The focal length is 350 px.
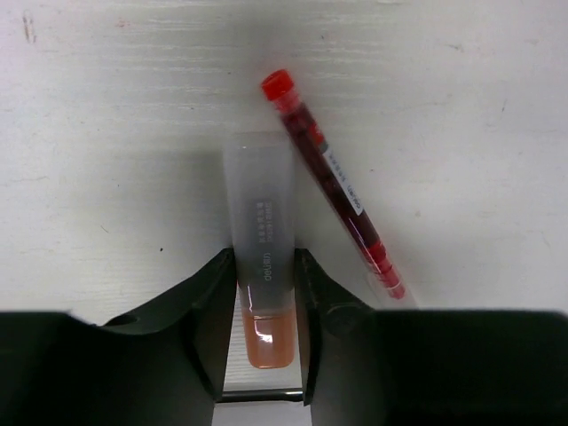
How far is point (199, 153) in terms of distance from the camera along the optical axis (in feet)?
0.397

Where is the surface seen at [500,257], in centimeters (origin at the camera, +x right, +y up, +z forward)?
(10.3, -1.9, 16.0)

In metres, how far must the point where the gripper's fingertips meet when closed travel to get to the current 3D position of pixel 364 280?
0.050

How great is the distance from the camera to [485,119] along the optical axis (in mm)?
119

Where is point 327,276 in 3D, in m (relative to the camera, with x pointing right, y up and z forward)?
(0.015, -0.018, 0.107)

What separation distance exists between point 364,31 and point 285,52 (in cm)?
2.4

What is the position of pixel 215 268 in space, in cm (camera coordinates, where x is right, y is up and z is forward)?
(-2.1, -1.7, 11.6)

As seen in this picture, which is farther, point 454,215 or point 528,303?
point 528,303

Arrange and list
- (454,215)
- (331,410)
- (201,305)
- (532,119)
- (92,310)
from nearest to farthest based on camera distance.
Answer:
(331,410) → (201,305) → (532,119) → (454,215) → (92,310)

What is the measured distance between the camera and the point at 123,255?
0.146m

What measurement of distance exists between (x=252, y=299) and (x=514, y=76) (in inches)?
4.78

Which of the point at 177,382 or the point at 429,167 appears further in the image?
the point at 429,167

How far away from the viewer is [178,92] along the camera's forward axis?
10.9 cm

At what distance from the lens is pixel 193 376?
0.256ft

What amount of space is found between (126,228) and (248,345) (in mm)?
74

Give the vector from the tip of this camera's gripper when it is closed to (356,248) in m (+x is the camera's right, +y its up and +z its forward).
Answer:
(0.040, 0.003, 0.002)

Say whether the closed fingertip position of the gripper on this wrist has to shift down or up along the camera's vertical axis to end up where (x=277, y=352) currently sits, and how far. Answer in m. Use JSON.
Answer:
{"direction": "down", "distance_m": 0.045}

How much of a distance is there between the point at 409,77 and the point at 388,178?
3.7 cm

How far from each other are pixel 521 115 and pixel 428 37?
0.046m

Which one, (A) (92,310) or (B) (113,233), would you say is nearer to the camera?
(B) (113,233)

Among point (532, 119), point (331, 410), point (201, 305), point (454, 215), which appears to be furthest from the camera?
point (454, 215)

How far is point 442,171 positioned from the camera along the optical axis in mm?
131

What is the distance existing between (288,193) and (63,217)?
3.46 inches

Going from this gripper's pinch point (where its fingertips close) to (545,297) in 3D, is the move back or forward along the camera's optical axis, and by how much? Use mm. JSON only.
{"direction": "forward", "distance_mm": 30}

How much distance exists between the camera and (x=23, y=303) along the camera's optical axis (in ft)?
0.525

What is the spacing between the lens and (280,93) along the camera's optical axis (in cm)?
10.5

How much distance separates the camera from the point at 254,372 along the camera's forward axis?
0.204 meters
